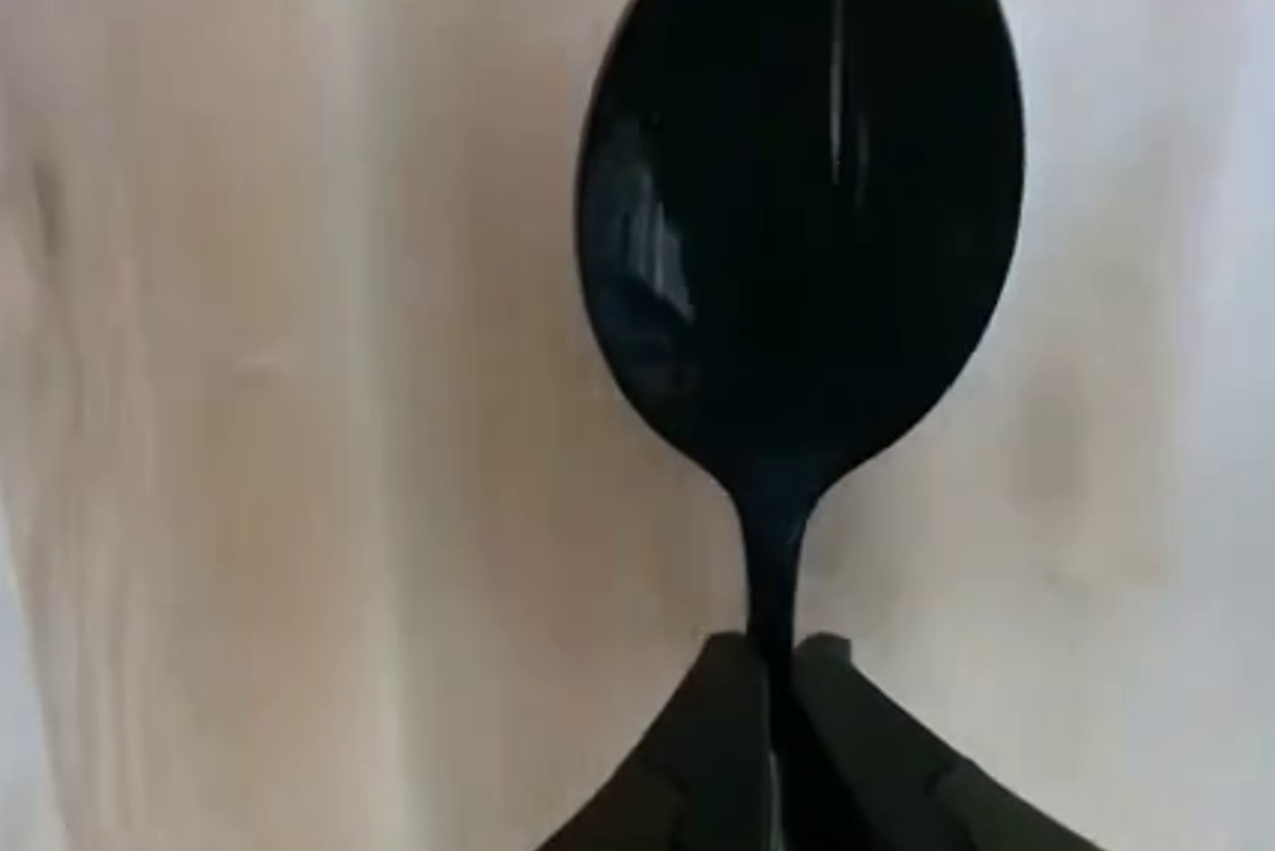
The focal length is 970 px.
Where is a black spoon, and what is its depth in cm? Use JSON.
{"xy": [798, 174], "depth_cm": 8.9}
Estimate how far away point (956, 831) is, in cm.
6.3
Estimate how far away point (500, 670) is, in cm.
11.9
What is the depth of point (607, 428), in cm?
11.1
